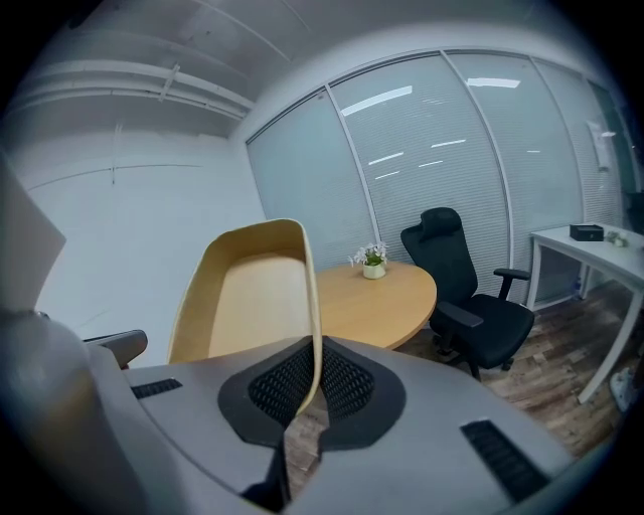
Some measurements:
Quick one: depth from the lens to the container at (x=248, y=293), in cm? 14.2
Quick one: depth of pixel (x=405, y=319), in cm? 42.9
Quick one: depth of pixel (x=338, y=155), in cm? 107.3
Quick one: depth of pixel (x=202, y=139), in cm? 110.6
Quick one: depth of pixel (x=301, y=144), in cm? 115.0
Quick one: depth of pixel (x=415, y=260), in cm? 81.2
